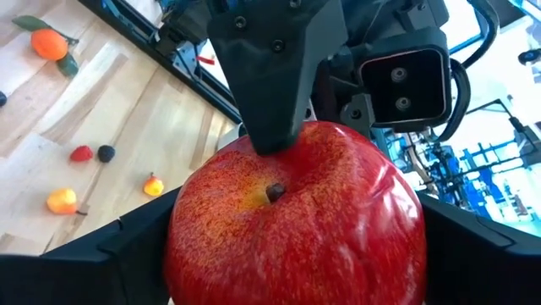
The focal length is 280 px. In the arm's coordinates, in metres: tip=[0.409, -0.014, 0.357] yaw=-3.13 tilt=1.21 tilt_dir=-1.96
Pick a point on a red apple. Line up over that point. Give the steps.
Red apple: pixel (318, 246)
Spot straight below the gripper: below the image
Gap right in the image ≈ -0.023 m
Gap up in the image ≈ -0.032 m (measured parallel to the ground, though from here the point appears above the landing spot)
Image right, in the arm's axes = (cos(yaw), sin(yaw)) = (cos(-3.13), sin(-3.13)) = (-1.000, -0.012)
Image up, in the arm's axes = (-sin(yaw), cos(yaw)) = (0.012, -1.000)
Move = gap right · image right + gap up · image up = -0.023 · (-1.000, -0.012) + (-0.032) · (0.012, -1.000) = (0.023, 0.032) m
Target = tip + move = (0.409, -0.014) + (0.023, 0.032) = (0.432, 0.018) m
Distance to move = √(0.023² + 0.032²) = 0.039 m
Lined up to begin with (within 0.02 m)? 0.039 ≥ 0.02, so no
